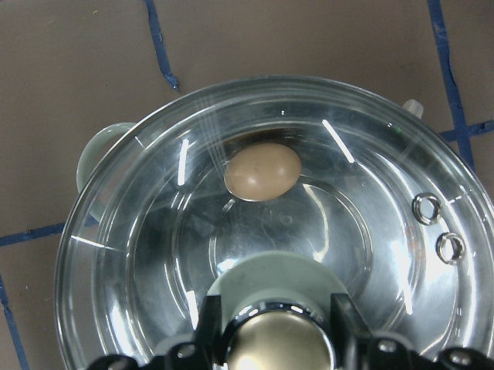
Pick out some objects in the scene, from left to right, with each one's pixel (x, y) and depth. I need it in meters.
metal ring: [233, 349]; 0.138 m
brown egg: [265, 172]; 0.247 m
clear glass bowl: [379, 200]; 0.247 m
metal ring: [417, 201]; 0.219 m
metal ring: [458, 243]; 0.205 m

